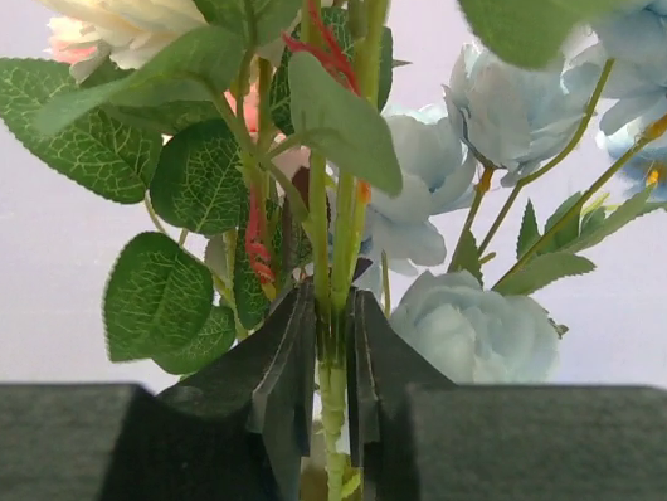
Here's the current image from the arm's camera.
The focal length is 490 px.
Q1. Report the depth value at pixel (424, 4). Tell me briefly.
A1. About 35.8 cm from the camera.

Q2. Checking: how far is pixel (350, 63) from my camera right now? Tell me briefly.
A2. 10.5 cm or so.

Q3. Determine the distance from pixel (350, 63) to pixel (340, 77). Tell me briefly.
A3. Somewhere around 0.4 cm.

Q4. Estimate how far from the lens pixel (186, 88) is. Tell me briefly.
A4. Maybe 11.3 cm.

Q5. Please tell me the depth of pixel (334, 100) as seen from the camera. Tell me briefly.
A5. Approximately 10.4 cm.

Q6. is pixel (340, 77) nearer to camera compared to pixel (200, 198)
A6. Yes

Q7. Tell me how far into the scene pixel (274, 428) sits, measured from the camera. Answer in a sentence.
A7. Pixel (274, 428) sits about 7.6 cm away.

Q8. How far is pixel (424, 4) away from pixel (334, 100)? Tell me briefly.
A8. Estimated: 30.4 cm.

